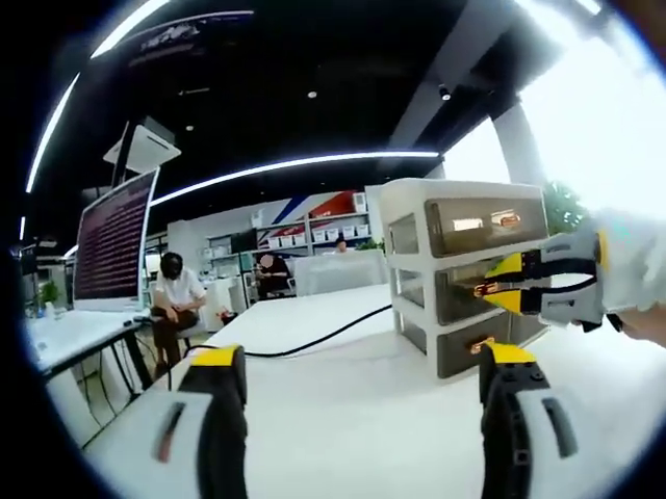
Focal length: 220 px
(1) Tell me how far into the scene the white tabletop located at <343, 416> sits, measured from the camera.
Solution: 0.18 metres
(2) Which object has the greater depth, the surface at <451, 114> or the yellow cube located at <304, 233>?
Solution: No yellow cube visible
